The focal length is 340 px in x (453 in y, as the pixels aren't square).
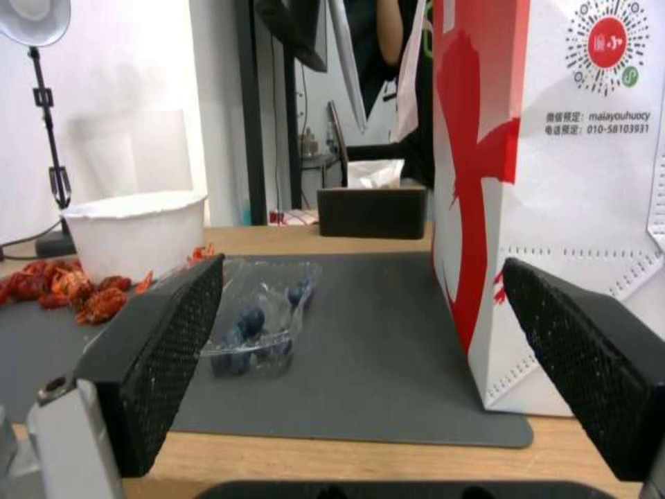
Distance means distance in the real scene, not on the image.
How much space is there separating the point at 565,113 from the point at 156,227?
524 millimetres

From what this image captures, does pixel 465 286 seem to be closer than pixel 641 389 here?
No

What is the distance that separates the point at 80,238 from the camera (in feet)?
1.675

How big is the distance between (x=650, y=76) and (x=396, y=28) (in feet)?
3.595

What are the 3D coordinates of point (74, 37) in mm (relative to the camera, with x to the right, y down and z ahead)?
(-667, -425, 856)

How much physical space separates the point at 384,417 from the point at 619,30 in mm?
225

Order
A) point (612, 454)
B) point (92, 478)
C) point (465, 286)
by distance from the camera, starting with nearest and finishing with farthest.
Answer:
point (92, 478)
point (612, 454)
point (465, 286)

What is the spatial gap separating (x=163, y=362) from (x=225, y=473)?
0.162 m

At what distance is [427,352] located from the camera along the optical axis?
325mm

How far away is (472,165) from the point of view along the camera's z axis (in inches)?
9.76

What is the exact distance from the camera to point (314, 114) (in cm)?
274.1

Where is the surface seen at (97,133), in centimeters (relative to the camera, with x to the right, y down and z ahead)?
(-63.9, -24.9, 90.1)

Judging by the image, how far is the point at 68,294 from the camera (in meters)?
0.455

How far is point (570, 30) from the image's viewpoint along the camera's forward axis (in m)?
0.178

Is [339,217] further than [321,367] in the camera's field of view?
Yes

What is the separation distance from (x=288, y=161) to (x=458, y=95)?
1291 mm

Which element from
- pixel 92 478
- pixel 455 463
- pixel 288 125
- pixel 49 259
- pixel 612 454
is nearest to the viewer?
pixel 92 478

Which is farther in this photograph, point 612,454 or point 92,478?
point 612,454

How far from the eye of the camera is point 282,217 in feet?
4.300

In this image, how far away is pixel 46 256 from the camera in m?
0.721

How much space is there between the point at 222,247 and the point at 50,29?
419 mm

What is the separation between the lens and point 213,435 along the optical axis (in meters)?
0.244

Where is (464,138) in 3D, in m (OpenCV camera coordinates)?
(0.103, -0.068, 0.261)
